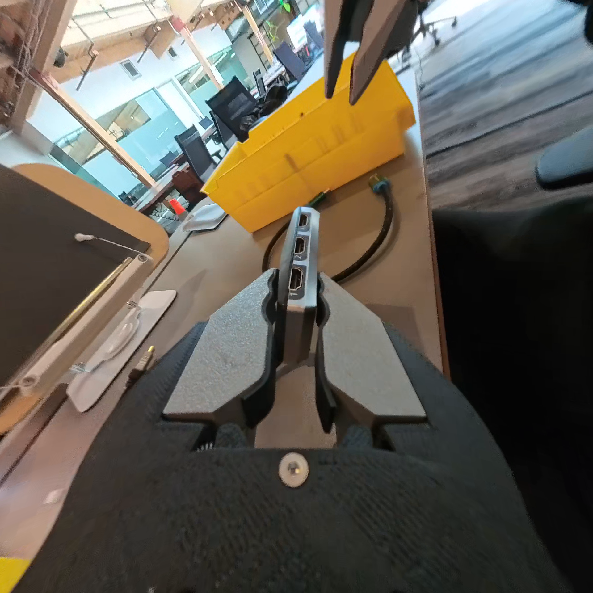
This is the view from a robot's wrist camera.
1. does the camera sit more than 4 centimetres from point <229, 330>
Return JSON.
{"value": true}
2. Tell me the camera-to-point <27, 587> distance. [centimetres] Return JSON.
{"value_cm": 3.9}
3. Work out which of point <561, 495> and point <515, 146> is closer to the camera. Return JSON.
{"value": "point <561, 495>"}
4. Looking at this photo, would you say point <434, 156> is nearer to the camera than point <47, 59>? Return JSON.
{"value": true}
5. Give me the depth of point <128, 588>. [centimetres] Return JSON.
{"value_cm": 3.7}
